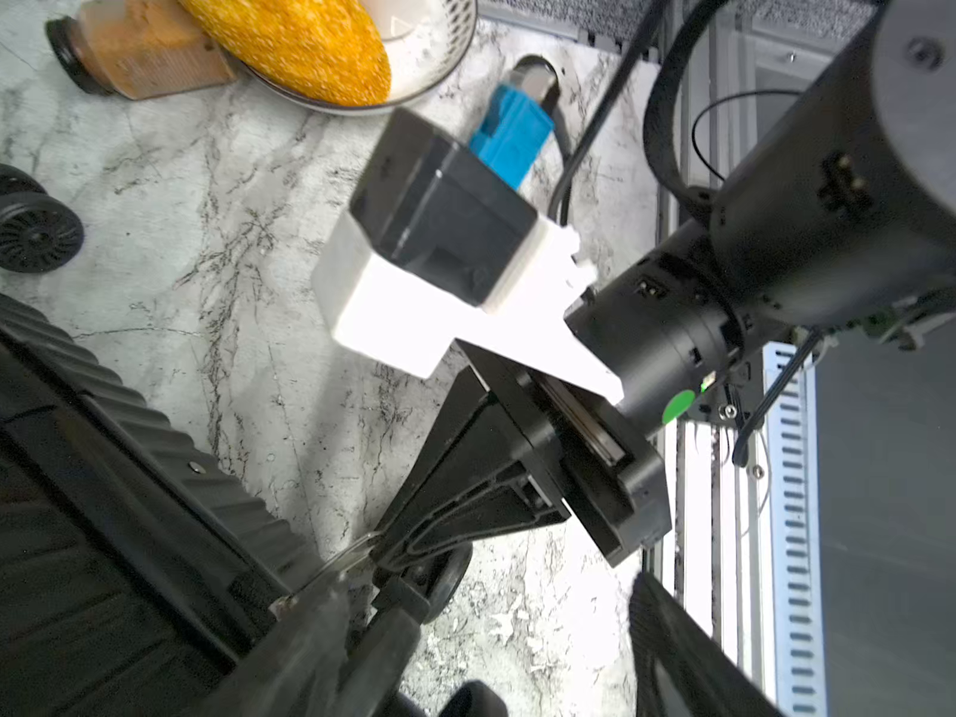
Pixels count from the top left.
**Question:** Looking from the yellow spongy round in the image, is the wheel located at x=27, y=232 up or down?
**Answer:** down

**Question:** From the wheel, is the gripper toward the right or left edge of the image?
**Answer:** right

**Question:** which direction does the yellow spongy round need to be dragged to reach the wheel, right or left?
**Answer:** left

